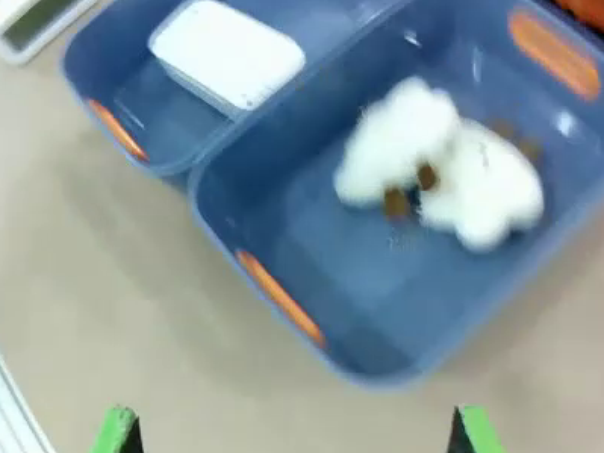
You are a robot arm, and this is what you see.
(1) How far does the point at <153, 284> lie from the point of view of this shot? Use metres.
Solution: 0.445
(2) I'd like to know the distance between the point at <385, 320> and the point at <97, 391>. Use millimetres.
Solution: 244
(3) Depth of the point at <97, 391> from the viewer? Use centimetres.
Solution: 42.2
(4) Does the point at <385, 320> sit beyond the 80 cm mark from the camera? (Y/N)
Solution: N
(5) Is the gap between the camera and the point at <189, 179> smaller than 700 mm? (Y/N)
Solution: Y
